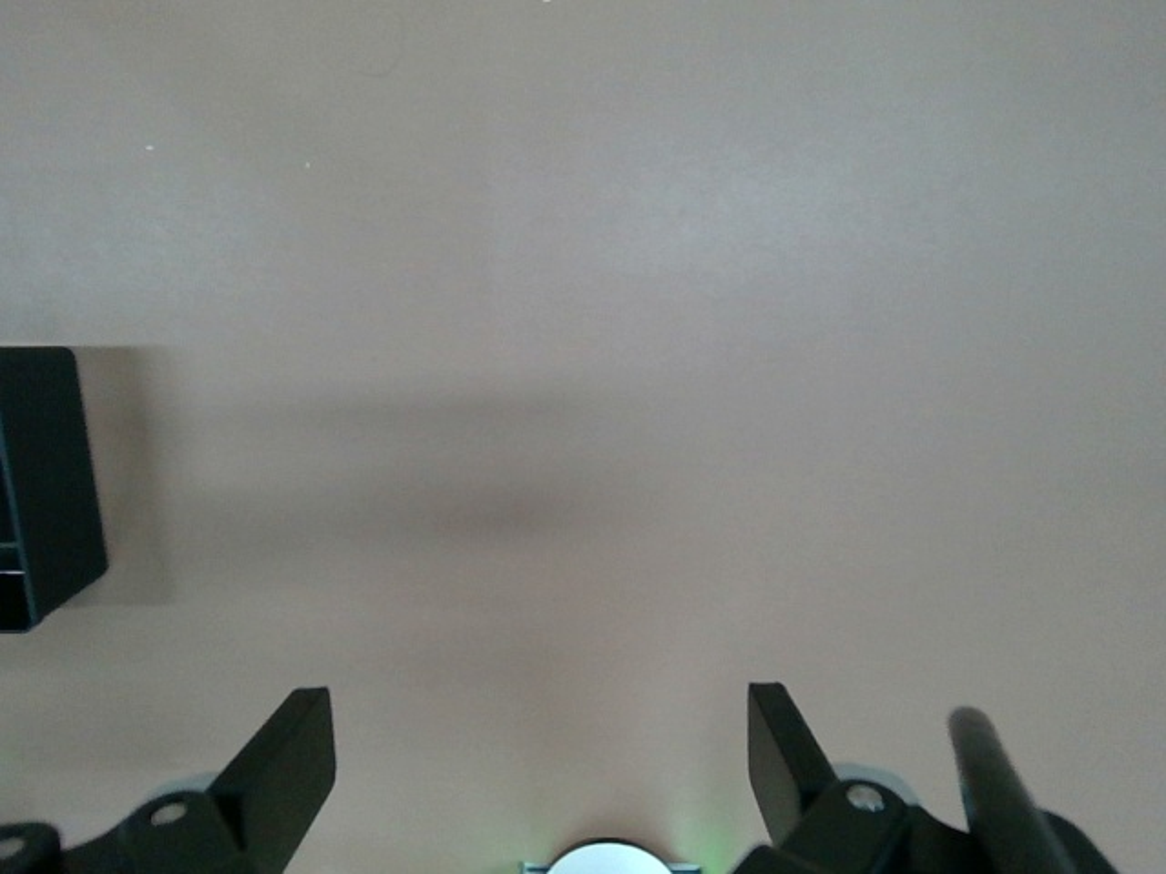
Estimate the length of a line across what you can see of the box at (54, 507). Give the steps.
Physical size ≈ 23.1 cm
Edges: (54, 348), (54, 610)
Size in pixels = 610 - 348 = 262 px
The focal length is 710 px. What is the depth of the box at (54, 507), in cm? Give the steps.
Distance = focal length * physical size / size in pixels = 710 * 23.1 / 262 = 62.6 cm
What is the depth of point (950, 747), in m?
0.686
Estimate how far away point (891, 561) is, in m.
0.651
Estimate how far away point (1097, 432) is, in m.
0.618
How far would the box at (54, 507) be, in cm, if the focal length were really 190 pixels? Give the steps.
Distance = focal length * physical size / size in pixels = 190 * 23.1 / 262 = 16.8 cm
